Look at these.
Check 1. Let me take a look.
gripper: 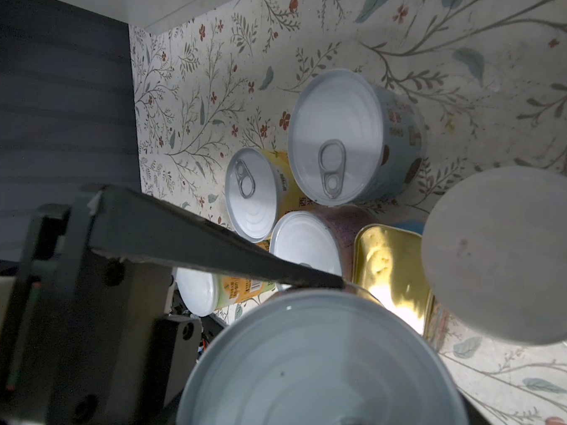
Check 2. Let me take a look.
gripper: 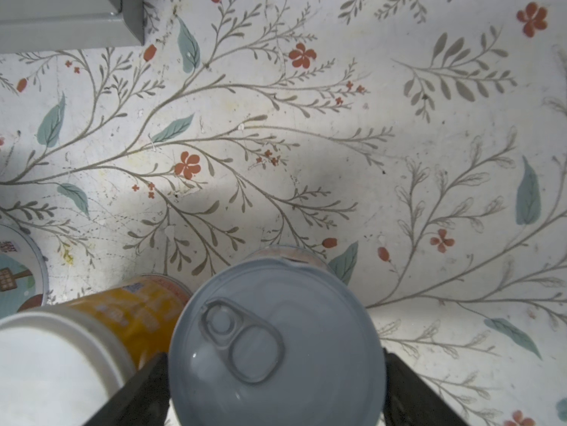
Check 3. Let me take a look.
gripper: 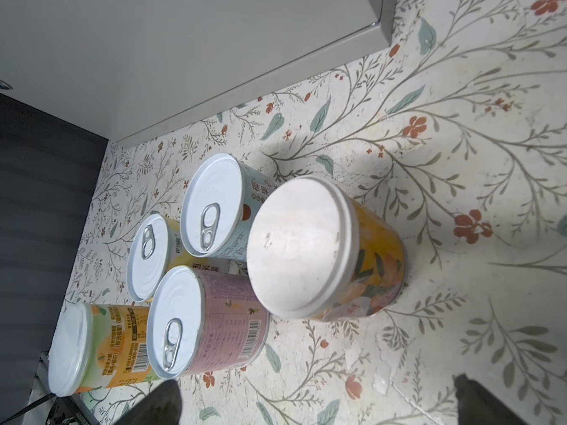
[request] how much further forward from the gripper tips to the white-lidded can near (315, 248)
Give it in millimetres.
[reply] 47
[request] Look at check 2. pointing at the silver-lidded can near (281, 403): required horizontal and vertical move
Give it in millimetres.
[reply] right 2, down 5
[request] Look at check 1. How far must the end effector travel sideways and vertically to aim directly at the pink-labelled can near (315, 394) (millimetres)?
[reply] left 0, up 20
